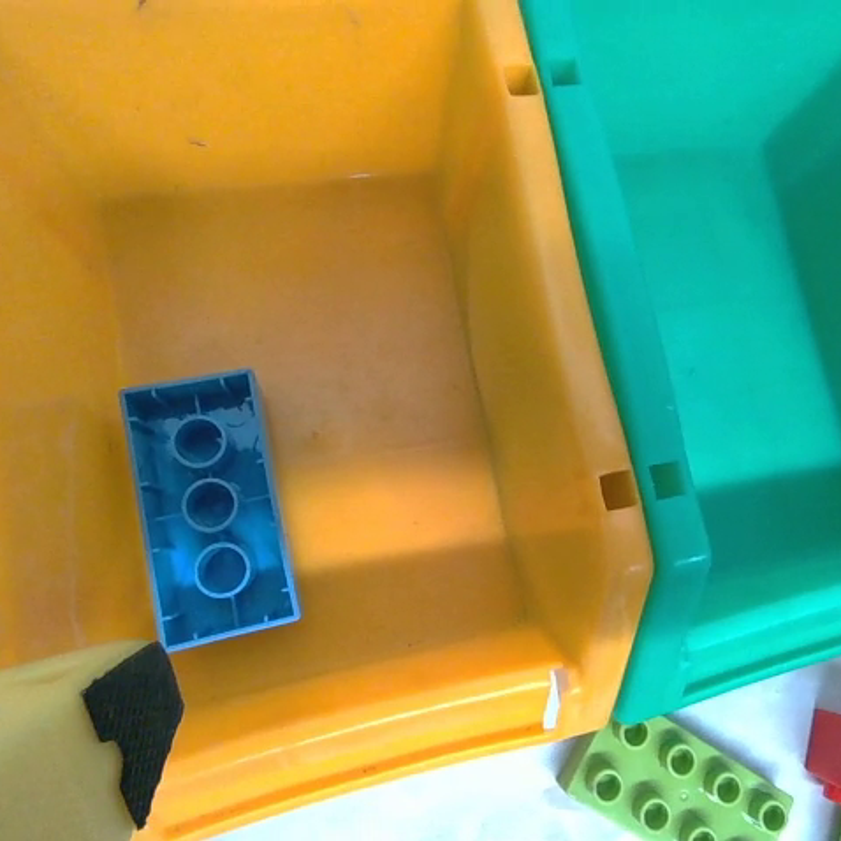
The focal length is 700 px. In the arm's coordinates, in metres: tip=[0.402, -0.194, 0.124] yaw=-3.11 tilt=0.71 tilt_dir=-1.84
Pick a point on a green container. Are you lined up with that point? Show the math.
Green container: pixel (607, 264)
Spot straight below the gripper: (418, 629)
Gap right in the image ≈ 0.025 m
Gap up in the image ≈ 0.076 m
Image right, in the arm's axes = (cos(yaw), sin(yaw)) = (cos(-3.11), sin(-3.11)) = (-1.000, -0.032)
Image up, in the arm's axes = (-sin(yaw), cos(yaw)) = (0.032, -1.000)
Move = gap right × image right + gap up × image up = 0.025 × (-1.000, -0.032) + 0.076 × (0.032, -1.000) = (-0.023, -0.077) m
Target = tip + move = (0.402, -0.194) + (-0.023, -0.077) = (0.379, -0.271) m
Distance to move = √((-0.023)² + (-0.077)²) = 0.080 m
Lined up (within 0.02 m)? 0.080 ≥ 0.02, so no
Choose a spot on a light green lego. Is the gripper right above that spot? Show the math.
Light green lego: pixel (680, 785)
Spot straight below the gripper: (418, 629)
Gap right in the image ≈ 0.075 m
Gap up in the image ≈ -0.042 m
Image right, in the arm's axes = (cos(yaw), sin(yaw)) = (cos(-3.11), sin(-3.11)) = (-1.000, -0.032)
Image up, in the arm's axes = (-sin(yaw), cos(yaw)) = (0.032, -1.000)
Move = gap right × image right + gap up × image up = 0.075 × (-1.000, -0.032) + (-0.042) × (0.032, -1.000) = (-0.076, 0.040) m
Target = tip + move = (0.402, -0.194) + (-0.076, 0.040) = (0.326, -0.154) m
Distance to move = √((-0.076)² + 0.040²) = 0.086 m
Lined up (within 0.02 m)? 0.086 ≥ 0.02, so no
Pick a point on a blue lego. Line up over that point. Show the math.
Blue lego: pixel (208, 511)
Spot straight below the gripper: (418, 629)
Gap right in the image ≈ -0.055 m
Gap up in the image ≈ 0.029 m
Image right, in the arm's axes = (cos(yaw), sin(yaw)) = (cos(-3.11), sin(-3.11)) = (-1.000, -0.032)
Image up, in the arm's axes = (-sin(yaw), cos(yaw)) = (0.032, -1.000)
Move = gap right × image right + gap up × image up = -0.055 × (-1.000, -0.032) + 0.029 × (0.032, -1.000) = (0.056, -0.027) m
Target = tip + move = (0.402, -0.194) + (0.056, -0.027) = (0.458, -0.221) m
Distance to move = √(0.056² + (-0.027)²) = 0.062 m
Already lined up (within 0.02 m)? 0.062 ≥ 0.02, so no
